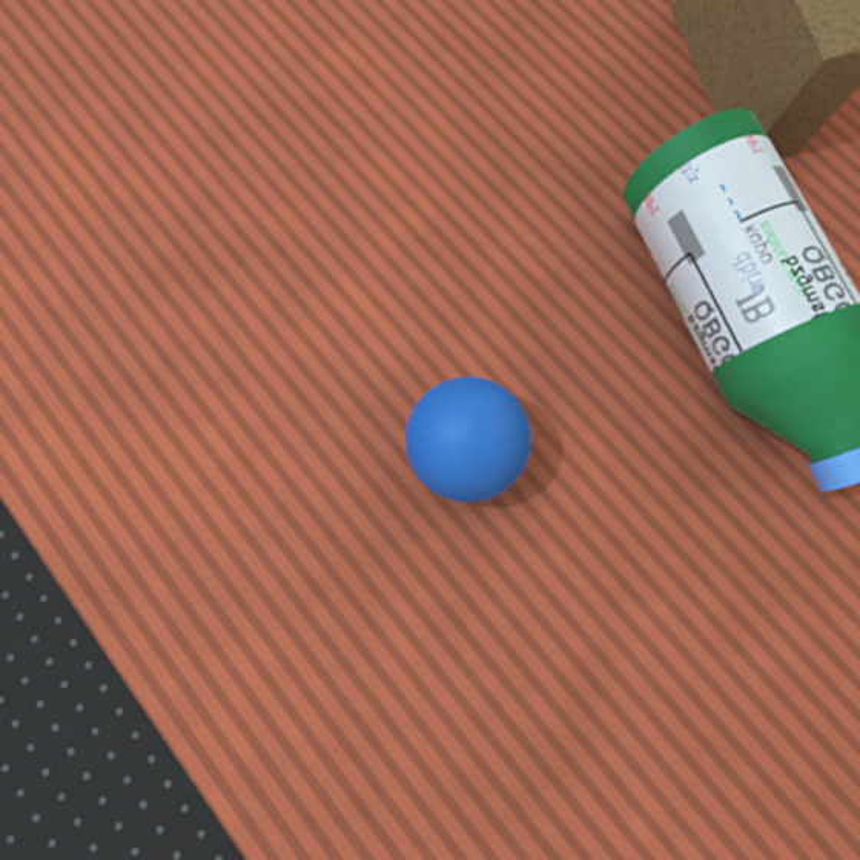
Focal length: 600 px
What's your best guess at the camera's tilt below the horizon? 77°
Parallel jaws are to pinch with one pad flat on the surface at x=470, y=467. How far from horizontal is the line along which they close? 53°
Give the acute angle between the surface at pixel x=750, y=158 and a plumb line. 85°
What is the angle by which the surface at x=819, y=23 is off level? 1°
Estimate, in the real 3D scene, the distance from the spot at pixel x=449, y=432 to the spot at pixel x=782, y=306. 14.9 centimetres
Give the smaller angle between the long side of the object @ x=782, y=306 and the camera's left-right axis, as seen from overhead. 69°
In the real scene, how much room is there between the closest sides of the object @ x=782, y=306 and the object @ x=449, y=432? 9.2 centimetres
